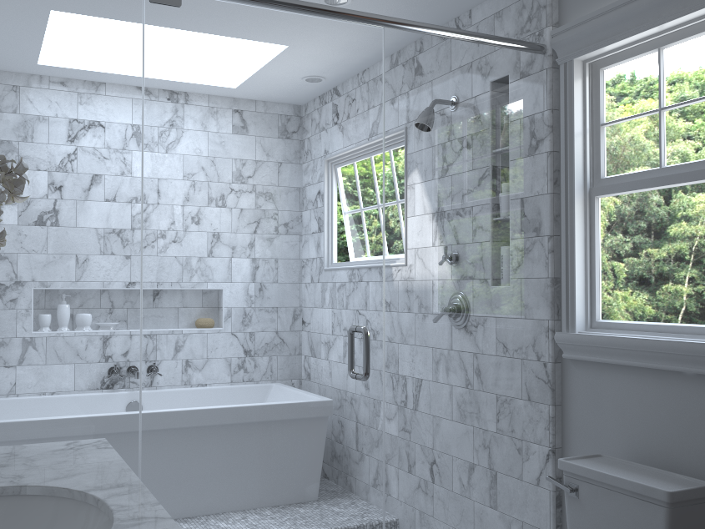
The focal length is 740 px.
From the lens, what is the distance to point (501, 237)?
6.08m

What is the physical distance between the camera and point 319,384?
6222 millimetres

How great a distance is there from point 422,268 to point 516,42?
3.29 metres

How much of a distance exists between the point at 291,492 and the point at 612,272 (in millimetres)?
10666

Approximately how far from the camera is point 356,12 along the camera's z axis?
2.53 m

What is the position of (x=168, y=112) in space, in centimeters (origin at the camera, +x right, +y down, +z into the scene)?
(-177, -146, 704)

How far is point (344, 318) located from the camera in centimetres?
623

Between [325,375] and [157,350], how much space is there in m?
1.41

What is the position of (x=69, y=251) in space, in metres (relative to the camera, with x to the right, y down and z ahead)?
(-2.39, -0.11, 6.18)

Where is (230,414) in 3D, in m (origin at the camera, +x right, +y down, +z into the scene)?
(-0.87, 1.07, 5.25)

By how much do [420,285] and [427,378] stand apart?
779mm

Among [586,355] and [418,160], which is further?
[418,160]

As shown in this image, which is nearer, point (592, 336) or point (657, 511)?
point (657, 511)

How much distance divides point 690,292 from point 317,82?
9.27 meters

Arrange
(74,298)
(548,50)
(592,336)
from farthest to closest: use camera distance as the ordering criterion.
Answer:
1. (74,298)
2. (548,50)
3. (592,336)

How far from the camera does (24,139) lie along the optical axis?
21.4 ft

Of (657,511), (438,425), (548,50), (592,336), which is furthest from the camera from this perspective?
(438,425)

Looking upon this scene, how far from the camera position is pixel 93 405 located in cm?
566

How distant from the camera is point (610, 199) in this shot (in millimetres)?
14694

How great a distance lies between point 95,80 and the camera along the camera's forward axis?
22.7ft

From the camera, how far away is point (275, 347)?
642cm

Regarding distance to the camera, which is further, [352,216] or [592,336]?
[352,216]

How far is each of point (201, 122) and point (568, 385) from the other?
519 centimetres
